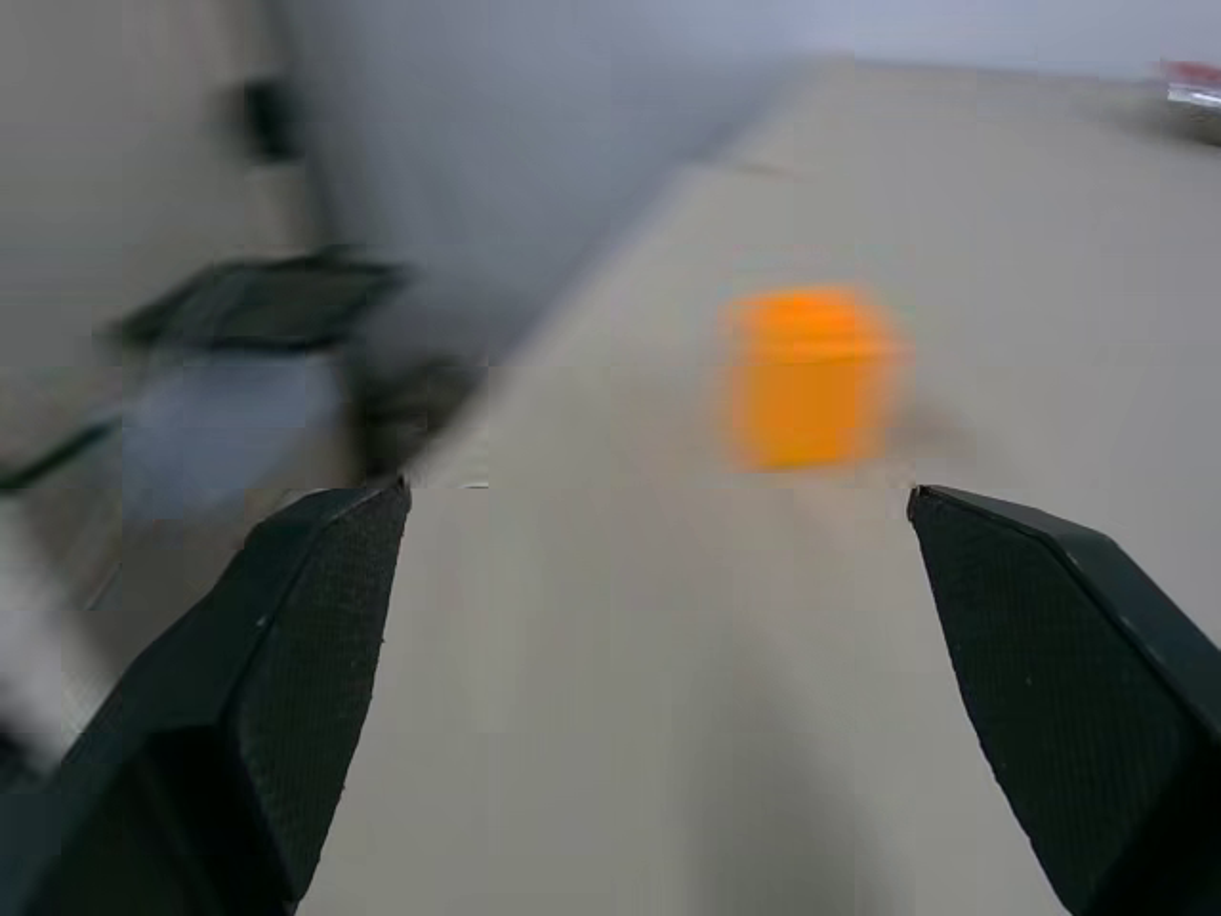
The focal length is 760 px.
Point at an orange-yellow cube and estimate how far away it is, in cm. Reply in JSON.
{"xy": [811, 373], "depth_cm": 20.2}
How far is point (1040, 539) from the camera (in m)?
0.08
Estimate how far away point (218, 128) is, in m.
0.79
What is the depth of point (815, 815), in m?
0.12
